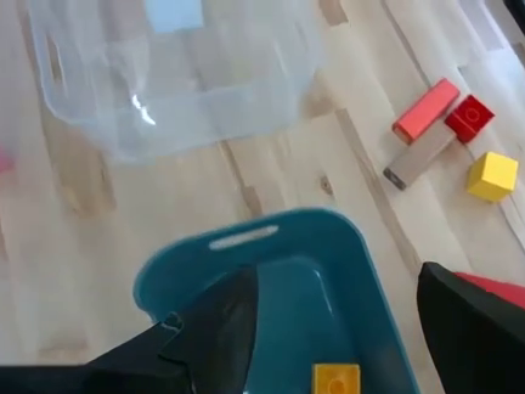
Question: need the TCP aimed at the orange block, camera frame up or down?
Answer: Down

Question: By how much should the gripper move forward to bring its tips level with the orange block? (in cm)
Answer: Roughly 12.0 centimeters

